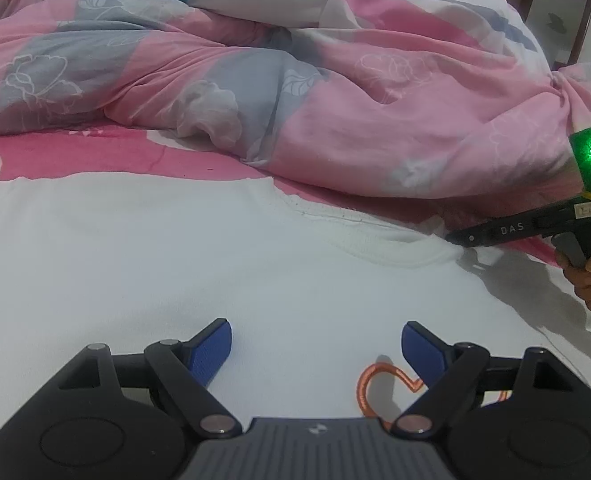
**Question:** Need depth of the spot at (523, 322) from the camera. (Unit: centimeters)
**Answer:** 21.9 centimeters.

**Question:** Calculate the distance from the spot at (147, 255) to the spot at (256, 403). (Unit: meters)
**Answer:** 0.102 meters.

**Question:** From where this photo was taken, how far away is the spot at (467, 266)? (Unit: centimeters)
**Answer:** 27.5 centimeters.

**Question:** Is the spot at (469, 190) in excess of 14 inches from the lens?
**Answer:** No.

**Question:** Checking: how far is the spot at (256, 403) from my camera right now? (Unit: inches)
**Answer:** 4.9 inches.

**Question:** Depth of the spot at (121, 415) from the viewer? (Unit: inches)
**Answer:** 2.3 inches.

